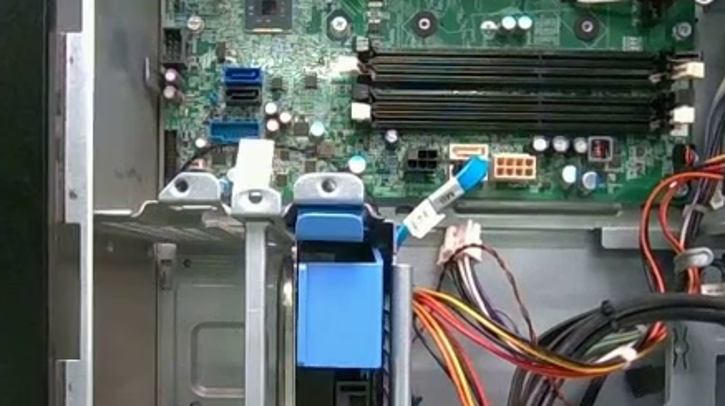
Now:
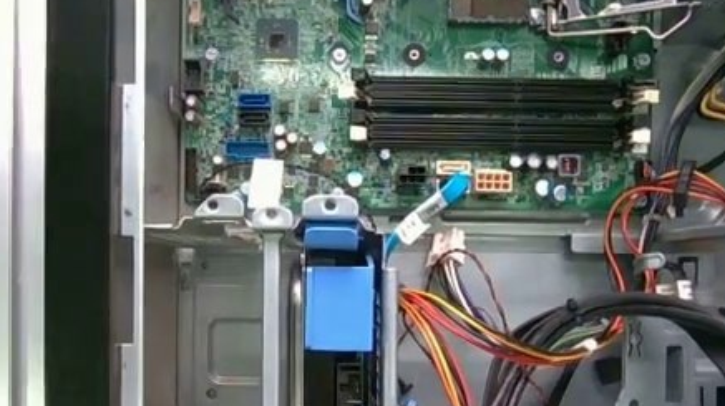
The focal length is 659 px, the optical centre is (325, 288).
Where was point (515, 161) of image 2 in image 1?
[539, 144]
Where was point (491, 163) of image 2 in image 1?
[512, 146]
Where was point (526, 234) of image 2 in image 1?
[550, 227]
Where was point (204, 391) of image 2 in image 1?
[188, 405]
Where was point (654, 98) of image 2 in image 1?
[698, 72]
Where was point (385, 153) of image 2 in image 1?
[392, 135]
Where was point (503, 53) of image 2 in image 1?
[525, 22]
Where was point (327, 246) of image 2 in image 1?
[325, 237]
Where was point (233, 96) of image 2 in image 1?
[218, 71]
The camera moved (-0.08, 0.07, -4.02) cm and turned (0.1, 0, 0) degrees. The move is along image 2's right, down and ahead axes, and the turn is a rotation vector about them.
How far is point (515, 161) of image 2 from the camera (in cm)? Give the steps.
Match in image 1: (539, 144)
Lens distortion: small
Corrected for the turn = (539, 144) rotated by (-0.1, 0, 0) degrees = (539, 145)
Parallax in x = 539 - 515 = 24 px
Pixels from centre = 539 - 325 = 214 px
Depth = (focal length * move right - pixels from centre * move ahead) / parallax = (659 * (-0.08) - 214 * (-4.02)) / 24 = (-52.72 - (-860.28)) / 24 = 807.56 / 24 = 33.6 cm
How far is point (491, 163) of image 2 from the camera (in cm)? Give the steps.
Match in image 1: (512, 146)
Lens distortion: small
Corrected for the turn = (512, 146) rotated by (-0.1, 0, 0) degrees = (512, 147)
Parallax in x = 512 - 491 = 21 px
Pixels from centre = 512 - 325 = 187 px
Depth = (focal length * move right - pixels from centre * move ahead) / parallax = (659 * (-0.08) - 187 * (-4.02)) / 21 = (-52.72 - (-751.74)) / 21 = 699.02 / 21 = 33.3 cm
